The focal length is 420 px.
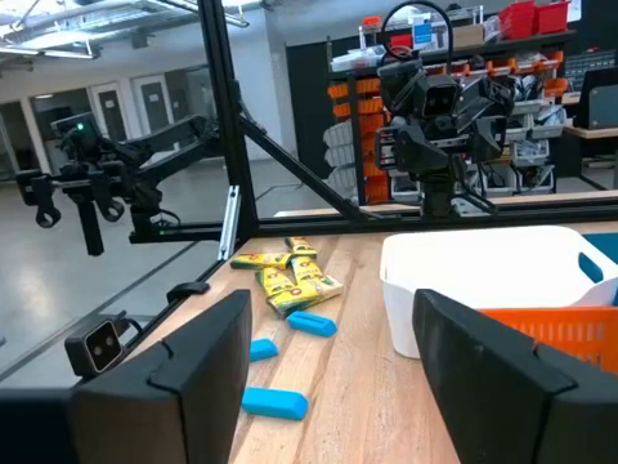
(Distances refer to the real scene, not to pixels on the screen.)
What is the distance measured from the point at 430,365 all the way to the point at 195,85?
15.694 ft

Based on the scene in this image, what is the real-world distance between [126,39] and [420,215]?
15.014ft

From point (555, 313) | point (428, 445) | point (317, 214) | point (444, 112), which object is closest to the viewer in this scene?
point (428, 445)

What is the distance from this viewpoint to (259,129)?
0.741m

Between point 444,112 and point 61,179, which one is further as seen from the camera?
point 61,179

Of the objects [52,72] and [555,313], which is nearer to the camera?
[555,313]

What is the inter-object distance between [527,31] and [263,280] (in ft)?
6.644

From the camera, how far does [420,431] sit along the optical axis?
0.309 m

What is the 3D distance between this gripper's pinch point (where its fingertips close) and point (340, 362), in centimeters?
31.2

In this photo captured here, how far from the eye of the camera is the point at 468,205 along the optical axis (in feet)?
2.462

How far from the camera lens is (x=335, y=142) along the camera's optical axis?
8.802ft

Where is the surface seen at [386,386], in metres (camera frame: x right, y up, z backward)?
(0.067, -0.133, -0.362)

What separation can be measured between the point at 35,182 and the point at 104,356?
406 mm

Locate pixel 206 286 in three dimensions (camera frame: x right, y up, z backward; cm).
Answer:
(-15.0, -8.0, -60.4)

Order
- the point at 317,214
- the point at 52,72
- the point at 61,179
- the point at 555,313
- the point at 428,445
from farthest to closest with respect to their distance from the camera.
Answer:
the point at 52,72
the point at 317,214
the point at 61,179
the point at 555,313
the point at 428,445

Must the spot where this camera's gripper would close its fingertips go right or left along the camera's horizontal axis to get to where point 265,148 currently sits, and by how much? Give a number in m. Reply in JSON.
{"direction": "left", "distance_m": 0.084}

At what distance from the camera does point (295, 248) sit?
0.681 metres

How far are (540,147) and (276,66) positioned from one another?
10.277ft

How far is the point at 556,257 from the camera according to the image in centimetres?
44.7

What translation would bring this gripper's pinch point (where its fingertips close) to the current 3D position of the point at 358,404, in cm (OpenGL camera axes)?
(3.4, -12.2, -23.4)

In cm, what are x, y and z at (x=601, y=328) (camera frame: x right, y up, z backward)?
(23.0, -7.6, -33.5)

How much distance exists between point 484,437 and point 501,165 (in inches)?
93.68

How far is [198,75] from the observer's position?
4.410 meters

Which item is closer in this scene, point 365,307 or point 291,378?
point 291,378

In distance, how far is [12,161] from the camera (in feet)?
14.468

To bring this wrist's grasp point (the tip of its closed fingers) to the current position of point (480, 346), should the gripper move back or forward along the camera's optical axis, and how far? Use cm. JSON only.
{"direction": "back", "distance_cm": 3.3}

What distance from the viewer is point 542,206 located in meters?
0.720
